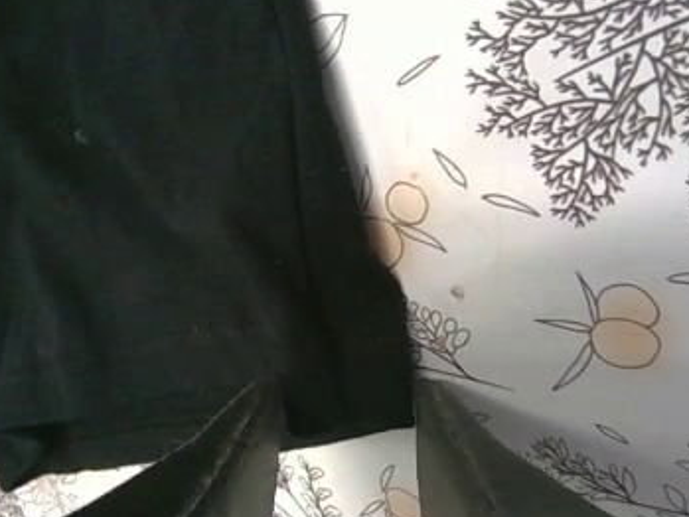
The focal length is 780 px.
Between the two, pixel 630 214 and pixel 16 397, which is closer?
pixel 630 214

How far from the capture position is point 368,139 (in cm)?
13.9

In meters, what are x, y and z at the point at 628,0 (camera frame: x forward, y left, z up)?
(0.107, -0.039, 0.035)

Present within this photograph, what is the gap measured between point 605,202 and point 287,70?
0.059 m

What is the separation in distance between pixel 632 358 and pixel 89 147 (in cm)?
12.2

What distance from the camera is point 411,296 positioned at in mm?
145

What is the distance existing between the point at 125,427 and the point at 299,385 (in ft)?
0.229

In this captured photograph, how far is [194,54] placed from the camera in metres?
0.149

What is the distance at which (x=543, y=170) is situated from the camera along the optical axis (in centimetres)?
12.2

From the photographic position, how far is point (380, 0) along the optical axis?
12.9 centimetres

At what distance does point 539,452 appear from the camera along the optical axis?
0.141m

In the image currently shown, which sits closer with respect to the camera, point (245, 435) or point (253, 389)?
point (245, 435)

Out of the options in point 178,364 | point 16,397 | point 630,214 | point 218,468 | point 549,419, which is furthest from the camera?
point 16,397

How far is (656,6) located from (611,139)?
19 millimetres

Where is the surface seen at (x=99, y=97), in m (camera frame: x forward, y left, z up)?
(0.166, 0.052, 0.034)

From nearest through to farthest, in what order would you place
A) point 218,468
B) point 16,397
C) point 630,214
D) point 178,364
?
point 218,468, point 630,214, point 178,364, point 16,397

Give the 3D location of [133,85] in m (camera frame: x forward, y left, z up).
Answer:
(0.160, 0.043, 0.035)

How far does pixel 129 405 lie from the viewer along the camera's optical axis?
7.80 inches

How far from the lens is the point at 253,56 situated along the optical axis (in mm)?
142

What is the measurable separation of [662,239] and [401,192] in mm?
45

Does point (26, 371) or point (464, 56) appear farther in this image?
point (26, 371)

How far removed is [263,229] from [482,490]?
7.8 cm

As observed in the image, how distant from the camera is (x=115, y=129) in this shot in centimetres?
16.6
